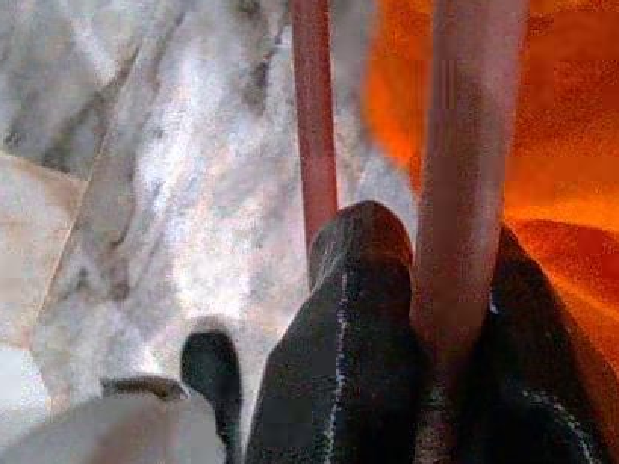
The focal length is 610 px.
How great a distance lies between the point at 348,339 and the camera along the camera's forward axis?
60 millimetres

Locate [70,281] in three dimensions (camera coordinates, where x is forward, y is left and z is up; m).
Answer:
(0.716, 0.267, -0.056)

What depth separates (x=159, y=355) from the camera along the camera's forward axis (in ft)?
2.347

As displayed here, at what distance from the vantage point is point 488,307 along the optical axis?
0.065 m

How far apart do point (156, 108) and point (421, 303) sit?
0.701m

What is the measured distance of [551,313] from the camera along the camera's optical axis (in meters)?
0.064

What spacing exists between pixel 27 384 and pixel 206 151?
0.328 metres

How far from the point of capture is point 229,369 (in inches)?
27.45

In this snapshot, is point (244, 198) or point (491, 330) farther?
point (244, 198)

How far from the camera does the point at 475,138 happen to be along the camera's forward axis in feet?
0.186

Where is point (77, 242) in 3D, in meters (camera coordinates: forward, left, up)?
(0.717, 0.260, -0.012)

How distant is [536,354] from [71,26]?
0.767m

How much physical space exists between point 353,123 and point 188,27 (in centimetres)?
22.2

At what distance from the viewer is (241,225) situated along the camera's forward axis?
0.719 m

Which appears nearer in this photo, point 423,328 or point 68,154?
point 423,328

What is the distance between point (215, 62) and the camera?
28.49 inches

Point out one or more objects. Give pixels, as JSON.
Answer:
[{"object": "pink hanger", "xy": [469, 94]}]
